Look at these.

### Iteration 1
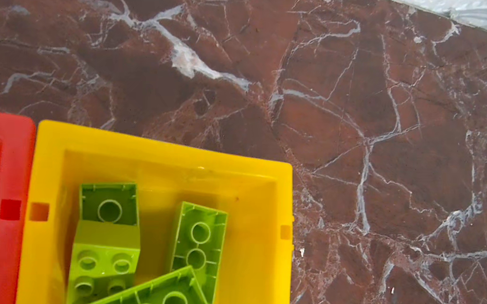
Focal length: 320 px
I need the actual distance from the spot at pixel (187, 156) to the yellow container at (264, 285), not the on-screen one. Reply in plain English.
distance from the spot at pixel (187, 156) to the yellow container at (264, 285) is roughly 75 millimeters

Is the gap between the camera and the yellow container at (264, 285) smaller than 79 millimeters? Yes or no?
no


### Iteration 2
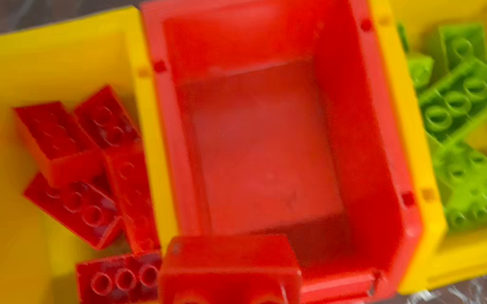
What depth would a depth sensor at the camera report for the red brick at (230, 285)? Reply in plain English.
The red brick at (230, 285) sits 67 millimeters from the camera.

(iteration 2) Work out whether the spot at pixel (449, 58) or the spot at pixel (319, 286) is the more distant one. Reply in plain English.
As for the spot at pixel (449, 58) and the spot at pixel (319, 286), the farther away is the spot at pixel (449, 58).

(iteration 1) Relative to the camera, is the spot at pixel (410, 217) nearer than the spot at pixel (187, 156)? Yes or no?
no

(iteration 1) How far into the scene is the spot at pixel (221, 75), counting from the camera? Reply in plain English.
From where the picture was taken, the spot at pixel (221, 75) is about 258 millimeters away.

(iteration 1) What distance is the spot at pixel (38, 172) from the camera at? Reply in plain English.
From the look of it, the spot at pixel (38, 172) is 122 millimeters from the camera.

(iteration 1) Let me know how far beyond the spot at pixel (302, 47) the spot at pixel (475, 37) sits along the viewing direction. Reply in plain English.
With the spot at pixel (302, 47) set to zero depth, the spot at pixel (475, 37) sits at 121 millimeters.

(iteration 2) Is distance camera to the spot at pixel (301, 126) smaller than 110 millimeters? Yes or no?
no

